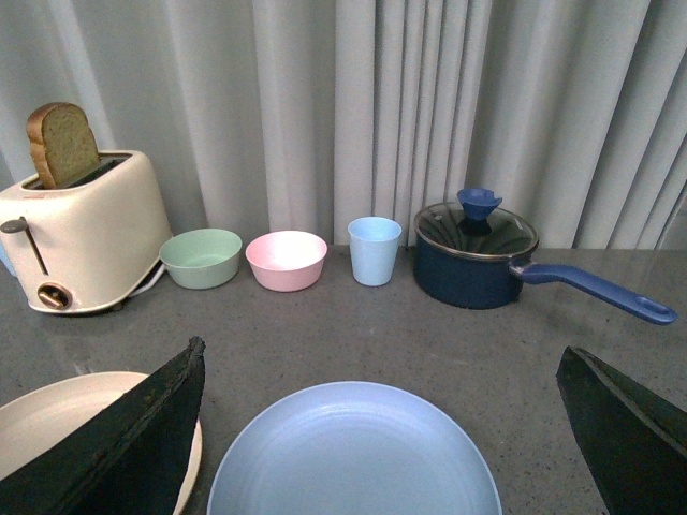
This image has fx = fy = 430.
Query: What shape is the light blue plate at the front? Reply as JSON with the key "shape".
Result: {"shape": "round"}
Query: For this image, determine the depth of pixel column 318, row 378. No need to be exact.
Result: ~47 cm
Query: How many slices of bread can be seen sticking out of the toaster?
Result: One slice
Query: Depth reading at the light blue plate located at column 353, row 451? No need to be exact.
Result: ~39 cm
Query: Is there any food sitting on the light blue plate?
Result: No, the light blue plate is empty.
